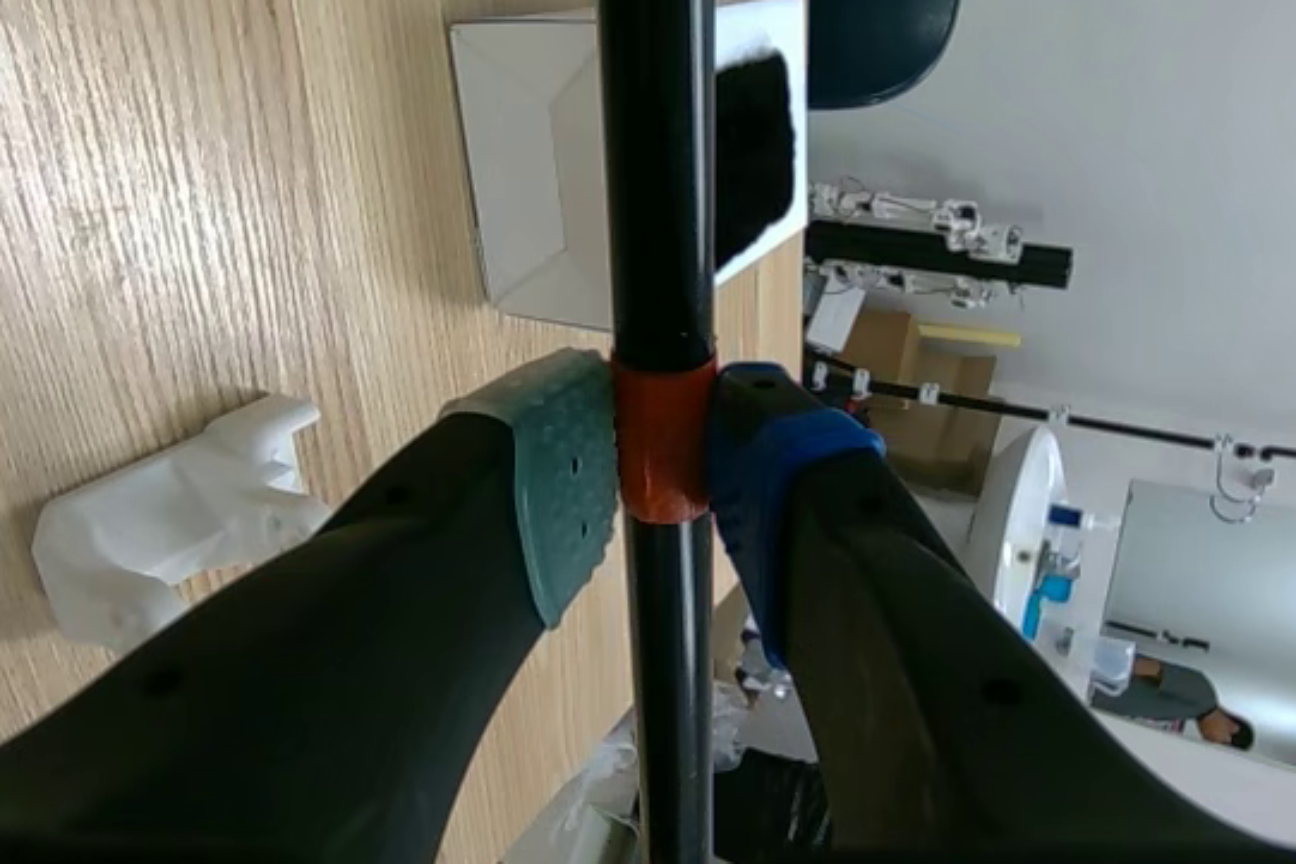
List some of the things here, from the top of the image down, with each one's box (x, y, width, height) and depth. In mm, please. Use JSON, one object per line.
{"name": "cardboard box", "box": [870, 347, 129, 151], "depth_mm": 2568}
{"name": "white plastic part", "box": [34, 395, 297, 258], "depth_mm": 239}

